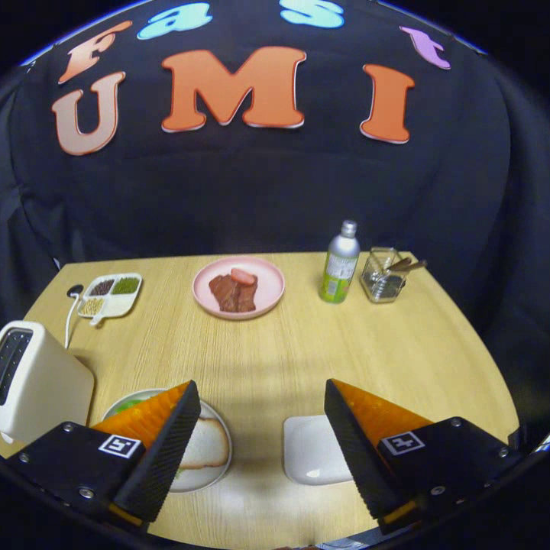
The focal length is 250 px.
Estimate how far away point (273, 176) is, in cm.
61.3
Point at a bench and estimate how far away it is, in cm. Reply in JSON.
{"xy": [256, 358], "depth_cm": 40.9}
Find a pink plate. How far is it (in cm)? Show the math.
Position in the image: (267, 293)
Edge pixels: (192, 287), (284, 287)
Size in pixels = 284 - 192 = 92 px
Real size ≈ 20.4 cm
Depth = focal length * real size / size in pixels = 250 * 20.4 / 92 = 55.4 cm
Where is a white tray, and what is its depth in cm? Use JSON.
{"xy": [313, 450], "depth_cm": 26.6}
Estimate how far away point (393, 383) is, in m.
0.353
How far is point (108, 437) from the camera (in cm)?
6.4
